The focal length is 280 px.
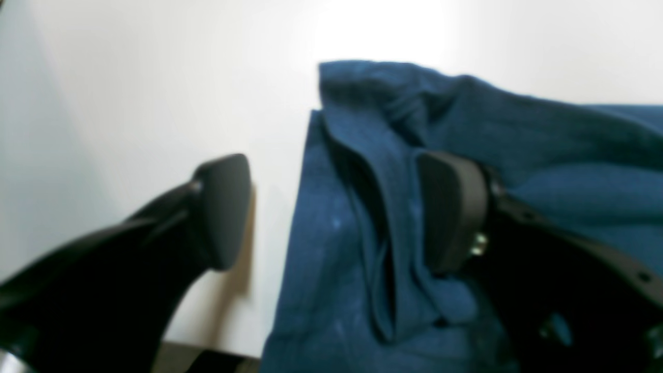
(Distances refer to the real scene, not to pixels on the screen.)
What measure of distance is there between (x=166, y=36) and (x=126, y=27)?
0.021m

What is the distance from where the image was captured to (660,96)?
10.5 cm

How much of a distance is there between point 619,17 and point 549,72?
0.034m

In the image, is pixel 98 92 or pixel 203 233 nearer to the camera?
pixel 203 233

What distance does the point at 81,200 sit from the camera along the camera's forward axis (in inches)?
5.15

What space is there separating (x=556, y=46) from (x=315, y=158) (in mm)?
104

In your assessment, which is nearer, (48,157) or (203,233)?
(203,233)

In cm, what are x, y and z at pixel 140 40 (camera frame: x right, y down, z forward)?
(-8.8, -6.7, 12.4)

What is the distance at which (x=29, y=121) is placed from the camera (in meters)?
0.133

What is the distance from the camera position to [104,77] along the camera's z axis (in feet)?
0.416

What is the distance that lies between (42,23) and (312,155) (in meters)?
0.149

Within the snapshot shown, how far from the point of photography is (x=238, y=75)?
120 mm

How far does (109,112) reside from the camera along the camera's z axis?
127mm

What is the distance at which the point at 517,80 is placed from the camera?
0.361ft

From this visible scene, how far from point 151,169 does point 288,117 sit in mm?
67

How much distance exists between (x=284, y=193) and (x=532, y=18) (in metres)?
0.121

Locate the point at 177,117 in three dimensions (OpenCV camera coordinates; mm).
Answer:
(-70, -32, 123)

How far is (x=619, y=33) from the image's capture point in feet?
0.349

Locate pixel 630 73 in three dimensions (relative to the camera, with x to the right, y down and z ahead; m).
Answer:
(0.113, -0.045, 0.106)

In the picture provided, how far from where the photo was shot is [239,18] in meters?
0.118

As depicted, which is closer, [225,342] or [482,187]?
[482,187]
